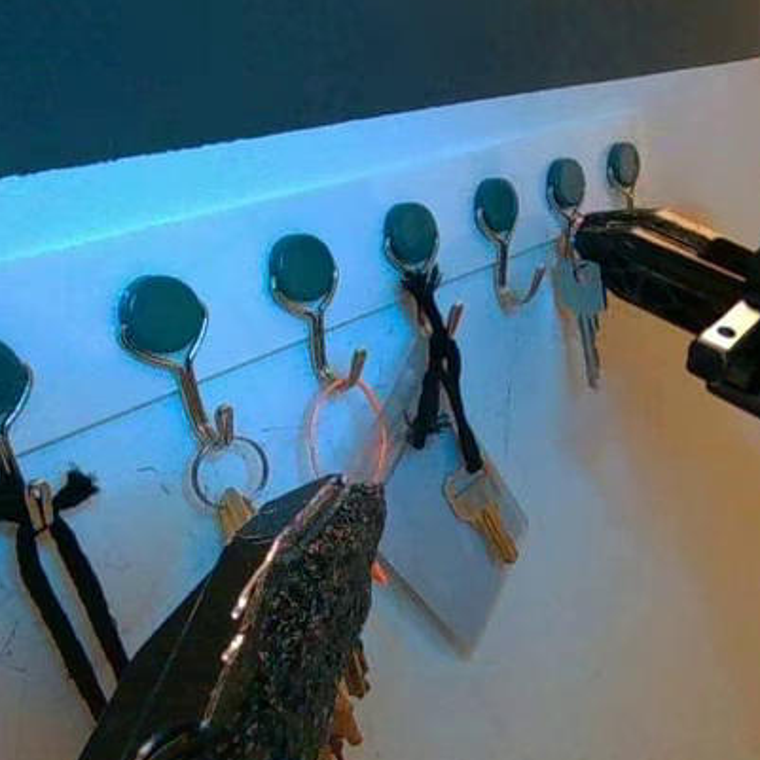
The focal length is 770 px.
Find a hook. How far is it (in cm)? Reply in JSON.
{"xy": [302, 268], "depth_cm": 20.1}
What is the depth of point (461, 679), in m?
0.27
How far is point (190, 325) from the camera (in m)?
0.18
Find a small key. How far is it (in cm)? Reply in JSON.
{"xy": [474, 495], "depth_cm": 25.7}
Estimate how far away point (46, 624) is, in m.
0.16
